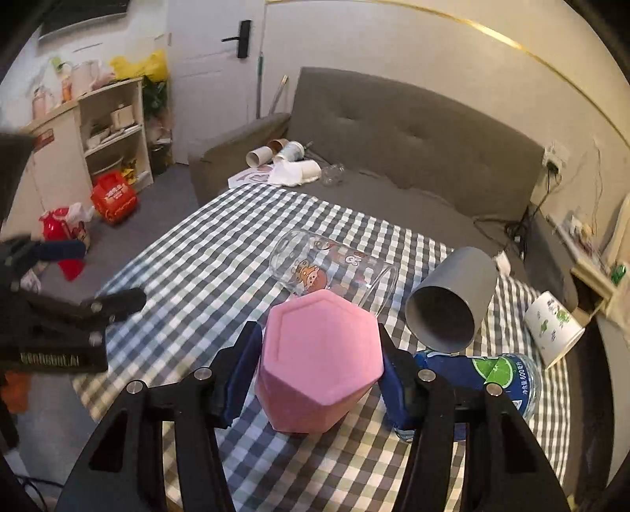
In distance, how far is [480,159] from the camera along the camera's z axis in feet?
2.457

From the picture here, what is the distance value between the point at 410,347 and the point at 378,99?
0.990 meters

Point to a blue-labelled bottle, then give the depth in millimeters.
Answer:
[484, 378], 115 millimeters

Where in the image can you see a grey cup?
(452, 299)

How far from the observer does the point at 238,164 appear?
2.808 feet

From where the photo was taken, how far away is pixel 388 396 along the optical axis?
7.9cm

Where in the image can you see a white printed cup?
(553, 327)

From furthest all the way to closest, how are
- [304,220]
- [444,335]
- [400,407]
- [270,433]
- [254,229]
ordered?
[304,220], [254,229], [444,335], [270,433], [400,407]

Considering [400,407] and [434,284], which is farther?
[434,284]

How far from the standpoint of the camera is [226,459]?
117mm

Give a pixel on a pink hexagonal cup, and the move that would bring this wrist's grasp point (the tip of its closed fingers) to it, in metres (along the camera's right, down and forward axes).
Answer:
(319,362), offset (0.001, 0.000, -0.043)

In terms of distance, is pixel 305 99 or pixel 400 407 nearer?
pixel 400 407

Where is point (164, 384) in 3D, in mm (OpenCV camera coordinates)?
(-118, 94, 147)

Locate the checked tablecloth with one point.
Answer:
[196, 268]

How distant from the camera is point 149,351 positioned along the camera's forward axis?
16.3 centimetres

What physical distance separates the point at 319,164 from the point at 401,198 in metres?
0.378

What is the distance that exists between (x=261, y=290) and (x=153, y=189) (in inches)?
64.60

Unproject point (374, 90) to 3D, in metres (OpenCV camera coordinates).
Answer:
(0.247, -0.723, 0.798)

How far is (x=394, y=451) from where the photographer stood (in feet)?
0.434

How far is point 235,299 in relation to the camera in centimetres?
21.8

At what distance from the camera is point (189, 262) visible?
0.243m

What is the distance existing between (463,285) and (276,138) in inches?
42.02
